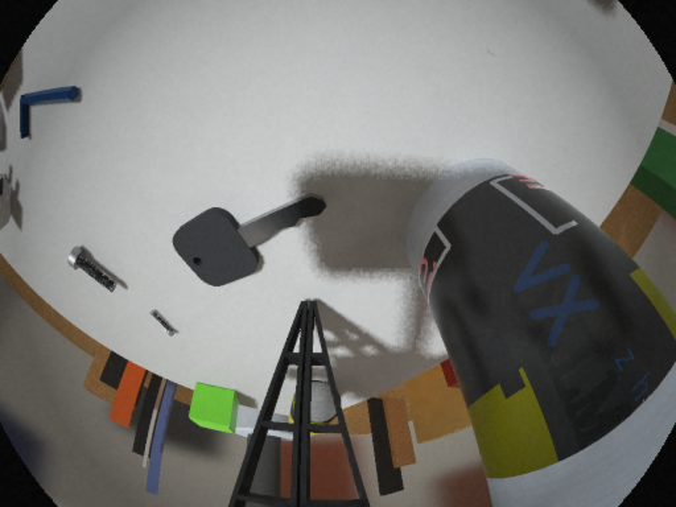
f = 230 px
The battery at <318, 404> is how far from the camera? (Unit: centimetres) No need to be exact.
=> 13
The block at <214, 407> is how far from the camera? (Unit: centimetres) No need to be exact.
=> 14
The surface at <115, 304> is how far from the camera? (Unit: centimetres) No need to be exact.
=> 9
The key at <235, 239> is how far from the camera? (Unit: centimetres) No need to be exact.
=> 7
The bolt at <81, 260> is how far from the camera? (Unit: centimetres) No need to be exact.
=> 7
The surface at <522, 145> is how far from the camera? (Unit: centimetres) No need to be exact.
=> 6
